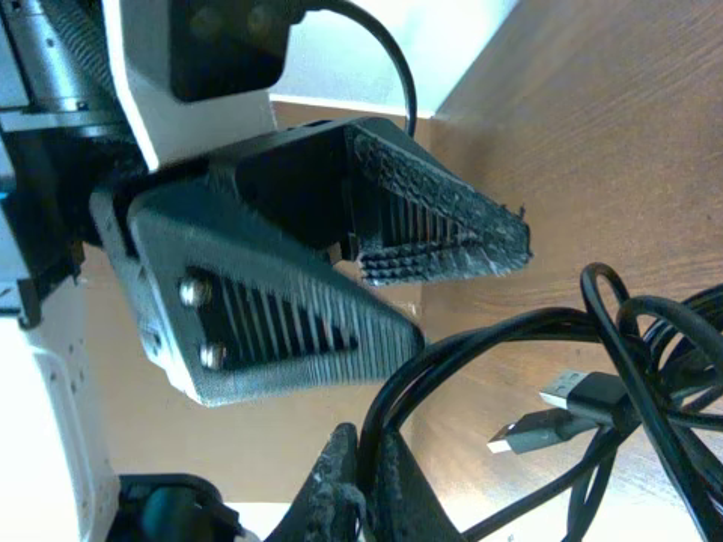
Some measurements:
The spot at <57, 443> and the spot at <11, 131>: which one is nearer to the camera?
spot at <11, 131>
Need the closer of the spot at <320, 127> and the spot at <380, 325> to the camera.
spot at <380, 325>
At what distance from the camera does the spot at <594, 152> appear? Report lengths in centimetres. No need to be exact. Number only.
46
